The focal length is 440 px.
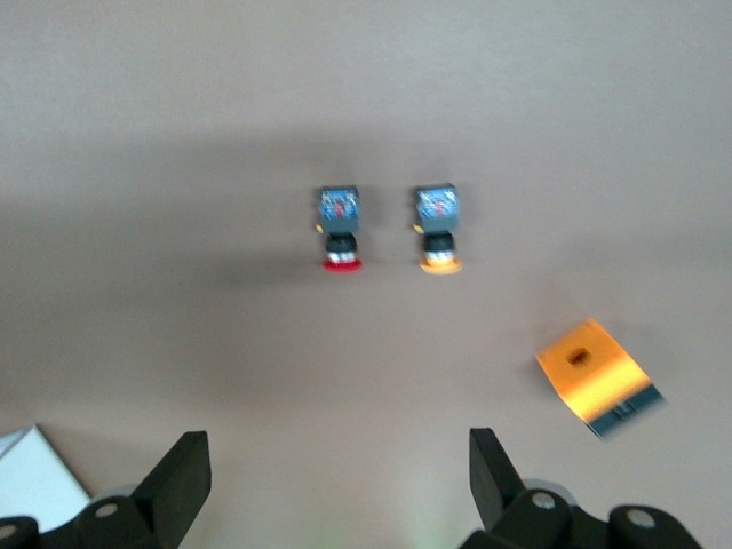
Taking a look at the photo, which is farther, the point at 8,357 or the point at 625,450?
the point at 625,450

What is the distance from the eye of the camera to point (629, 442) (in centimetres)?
51.6

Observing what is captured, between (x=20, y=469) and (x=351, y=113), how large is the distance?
0.523 m

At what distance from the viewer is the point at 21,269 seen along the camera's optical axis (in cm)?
44.7

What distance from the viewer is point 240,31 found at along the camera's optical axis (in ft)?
1.194

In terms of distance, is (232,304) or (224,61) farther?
(232,304)

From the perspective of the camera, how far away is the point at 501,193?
1.343 feet

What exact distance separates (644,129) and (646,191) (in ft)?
0.185

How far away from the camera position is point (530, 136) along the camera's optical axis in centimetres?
39.0

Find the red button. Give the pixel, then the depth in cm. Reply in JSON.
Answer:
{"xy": [340, 236], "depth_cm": 40.8}

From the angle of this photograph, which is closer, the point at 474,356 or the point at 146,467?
the point at 474,356

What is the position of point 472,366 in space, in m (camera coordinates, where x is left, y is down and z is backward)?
(-0.113, 0.098, -0.480)

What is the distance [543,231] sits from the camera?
422 millimetres

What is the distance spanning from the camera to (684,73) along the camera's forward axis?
1.207 feet

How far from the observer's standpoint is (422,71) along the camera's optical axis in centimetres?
37.2

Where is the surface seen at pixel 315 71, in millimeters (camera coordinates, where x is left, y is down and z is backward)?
(46, -174, -374)

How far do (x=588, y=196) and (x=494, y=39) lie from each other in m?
0.164

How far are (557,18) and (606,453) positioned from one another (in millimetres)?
471
